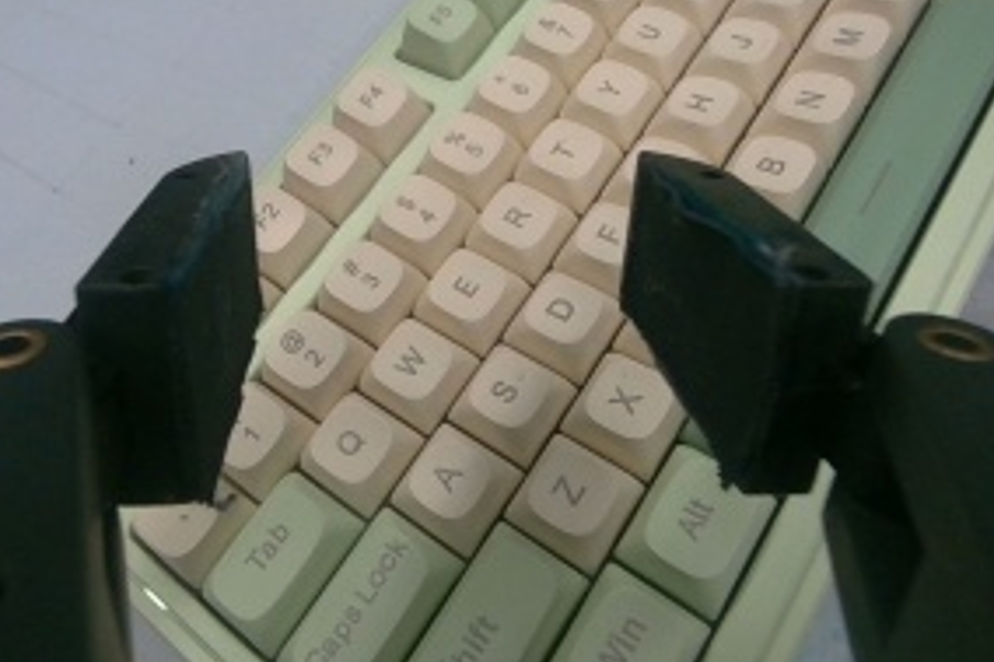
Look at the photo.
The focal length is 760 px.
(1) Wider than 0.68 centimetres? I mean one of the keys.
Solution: yes
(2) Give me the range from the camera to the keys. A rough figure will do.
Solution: around 14 centimetres
